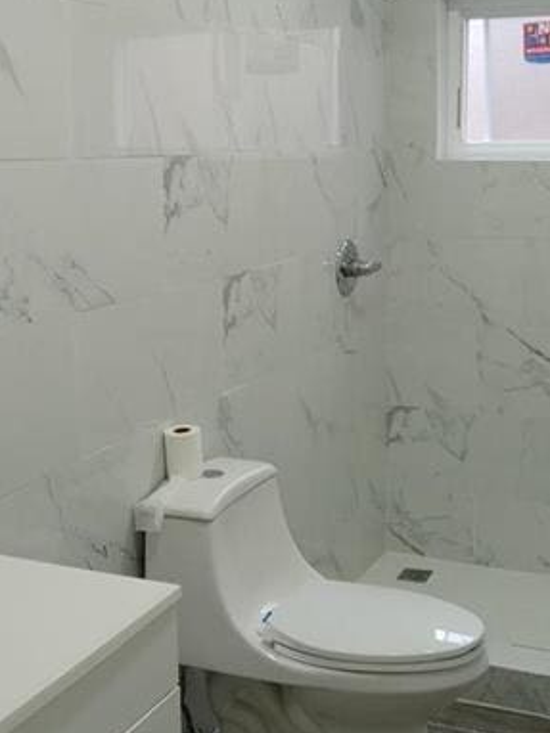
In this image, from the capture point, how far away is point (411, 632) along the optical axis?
235 cm

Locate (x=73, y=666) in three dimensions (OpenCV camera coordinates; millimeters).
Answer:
(-259, 386, 1451)

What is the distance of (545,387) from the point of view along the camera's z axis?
11.5ft

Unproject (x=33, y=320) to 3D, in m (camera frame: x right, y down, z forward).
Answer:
(-0.45, -0.09, 2.04)

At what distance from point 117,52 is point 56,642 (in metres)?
1.22

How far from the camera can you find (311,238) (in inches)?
121

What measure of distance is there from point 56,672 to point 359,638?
3.36 feet

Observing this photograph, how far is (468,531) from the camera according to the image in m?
3.70

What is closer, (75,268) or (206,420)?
(75,268)

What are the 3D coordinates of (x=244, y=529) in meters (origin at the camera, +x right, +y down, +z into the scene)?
(-0.07, 0.36, 2.49)

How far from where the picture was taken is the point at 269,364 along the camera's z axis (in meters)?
2.90

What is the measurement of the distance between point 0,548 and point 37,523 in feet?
0.35

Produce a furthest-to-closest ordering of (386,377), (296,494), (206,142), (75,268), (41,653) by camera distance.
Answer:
1. (386,377)
2. (296,494)
3. (206,142)
4. (75,268)
5. (41,653)

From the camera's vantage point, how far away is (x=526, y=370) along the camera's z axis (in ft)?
11.5

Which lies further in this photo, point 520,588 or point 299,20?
point 520,588

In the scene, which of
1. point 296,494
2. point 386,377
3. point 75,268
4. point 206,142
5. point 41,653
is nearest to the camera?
point 41,653

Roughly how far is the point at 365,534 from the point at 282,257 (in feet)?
3.70

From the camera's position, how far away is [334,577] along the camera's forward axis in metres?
3.38

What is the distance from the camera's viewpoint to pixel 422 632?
2352 millimetres

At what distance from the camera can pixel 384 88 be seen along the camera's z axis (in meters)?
3.53

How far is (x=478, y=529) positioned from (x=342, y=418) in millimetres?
676

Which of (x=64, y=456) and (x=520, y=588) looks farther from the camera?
(x=520, y=588)

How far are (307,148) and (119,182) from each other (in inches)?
35.2
